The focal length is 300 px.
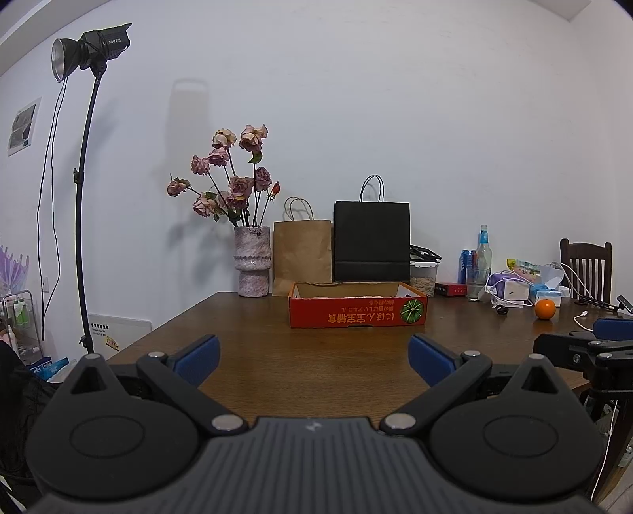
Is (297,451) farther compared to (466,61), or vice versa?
(466,61)

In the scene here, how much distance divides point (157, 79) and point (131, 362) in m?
1.263

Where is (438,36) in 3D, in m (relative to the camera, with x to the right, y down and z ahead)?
(0.573, -1.056, 0.977)

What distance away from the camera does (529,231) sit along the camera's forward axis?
1046 mm

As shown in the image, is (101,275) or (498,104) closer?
(498,104)

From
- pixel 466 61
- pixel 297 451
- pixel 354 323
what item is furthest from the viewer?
pixel 466 61

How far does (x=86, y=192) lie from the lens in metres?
1.088

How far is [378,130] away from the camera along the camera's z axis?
1.037m

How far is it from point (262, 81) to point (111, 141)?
0.766 metres

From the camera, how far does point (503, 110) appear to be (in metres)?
0.999

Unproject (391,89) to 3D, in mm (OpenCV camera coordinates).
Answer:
(307, -703, 1017)

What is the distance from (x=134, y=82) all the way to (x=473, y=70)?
5.252 ft

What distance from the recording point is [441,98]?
39.83 inches

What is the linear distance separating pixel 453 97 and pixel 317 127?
0.609 metres

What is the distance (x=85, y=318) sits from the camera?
2.586ft

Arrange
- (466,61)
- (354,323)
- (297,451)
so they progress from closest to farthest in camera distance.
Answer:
(297,451), (354,323), (466,61)

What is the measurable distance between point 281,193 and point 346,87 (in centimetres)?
50.7

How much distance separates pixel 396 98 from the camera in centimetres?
102.0

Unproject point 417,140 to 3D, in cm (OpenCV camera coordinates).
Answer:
(39.7, -48.2, 103.5)

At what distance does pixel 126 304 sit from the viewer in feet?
3.715

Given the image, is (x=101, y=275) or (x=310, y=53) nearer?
(x=310, y=53)

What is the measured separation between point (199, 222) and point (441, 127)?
103.9 centimetres

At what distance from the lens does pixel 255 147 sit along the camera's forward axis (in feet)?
2.520
